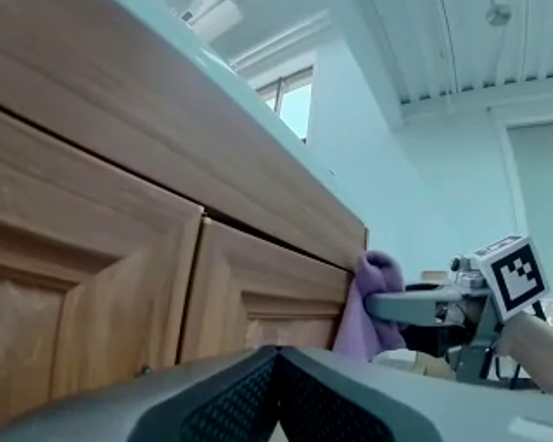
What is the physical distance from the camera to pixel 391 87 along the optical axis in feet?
7.928

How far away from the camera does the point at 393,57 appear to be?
232.5 cm

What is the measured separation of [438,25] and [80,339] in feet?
9.848

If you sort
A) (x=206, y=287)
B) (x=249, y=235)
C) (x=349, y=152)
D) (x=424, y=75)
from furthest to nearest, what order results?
(x=349, y=152) → (x=424, y=75) → (x=249, y=235) → (x=206, y=287)

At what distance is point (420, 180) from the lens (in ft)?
8.819

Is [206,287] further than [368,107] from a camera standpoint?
No

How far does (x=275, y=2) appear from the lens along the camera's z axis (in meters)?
4.122

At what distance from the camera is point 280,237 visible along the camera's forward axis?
19.6 cm

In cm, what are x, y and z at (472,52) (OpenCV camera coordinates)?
(198.8, -171.5, 199.4)

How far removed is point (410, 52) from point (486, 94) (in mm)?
1077

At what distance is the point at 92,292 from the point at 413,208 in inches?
118.60

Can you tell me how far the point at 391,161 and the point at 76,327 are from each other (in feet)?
10.934

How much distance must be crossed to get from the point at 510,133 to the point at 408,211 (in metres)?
1.522

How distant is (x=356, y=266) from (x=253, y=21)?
6045 mm

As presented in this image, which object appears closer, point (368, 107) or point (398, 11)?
point (398, 11)

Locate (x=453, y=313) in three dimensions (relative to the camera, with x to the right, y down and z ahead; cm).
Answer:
(18.1, 9.5, 22.8)

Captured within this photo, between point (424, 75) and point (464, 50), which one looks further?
point (424, 75)

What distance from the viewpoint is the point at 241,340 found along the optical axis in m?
0.156

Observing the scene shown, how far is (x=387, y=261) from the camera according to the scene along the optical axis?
0.279 metres

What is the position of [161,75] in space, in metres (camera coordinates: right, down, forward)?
(-0.059, -0.075, 0.118)

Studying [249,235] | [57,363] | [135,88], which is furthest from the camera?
[249,235]

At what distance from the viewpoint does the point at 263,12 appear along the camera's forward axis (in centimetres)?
439.1

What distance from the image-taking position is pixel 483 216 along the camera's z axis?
7.197 feet
